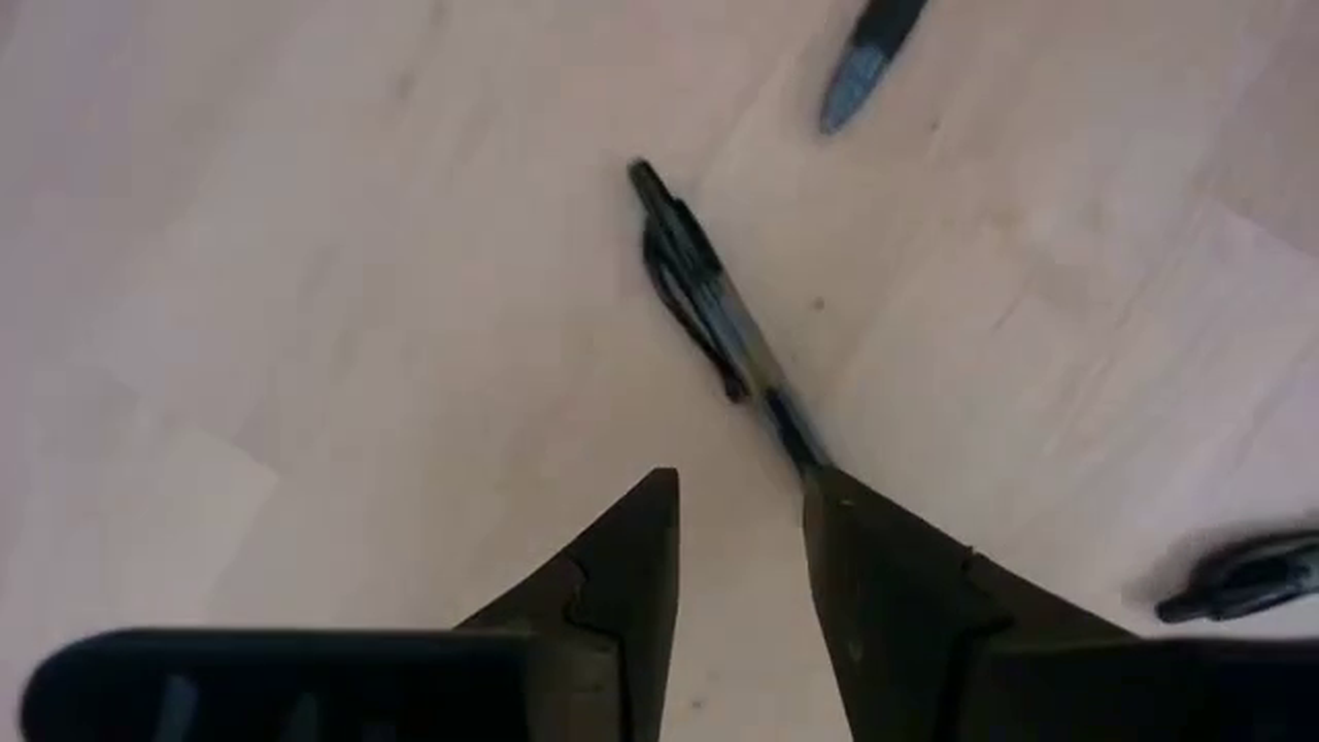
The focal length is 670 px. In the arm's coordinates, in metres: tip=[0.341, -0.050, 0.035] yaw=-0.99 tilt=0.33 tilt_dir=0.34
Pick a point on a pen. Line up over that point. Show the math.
Pen: at (712, 324)
Going straight down, the gripper lands at: (696, 459)
Gap right in the picture ≈ 0.003 m
Gap up in the picture ≈ 0.030 m
Picture right, in the arm's axes = (cos(yaw), sin(yaw)) = (cos(-0.99), sin(-0.99)) = (0.549, -0.836)
Picture up, in the arm's axes = (-sin(yaw), cos(yaw)) = (0.836, 0.549)
Move = gap right × picture right + gap up × picture up = 0.003 × (0.549, -0.836) + 0.030 × (0.836, 0.549) = (0.027, 0.014) m
Goal = tip + move = (0.341, -0.050) + (0.027, 0.014) = (0.368, -0.036) m
Length of the move = √(0.027² + 0.014²) = 0.030 m
Lined up before moving (within 0.02 m)? 0.030 ≥ 0.02, so no
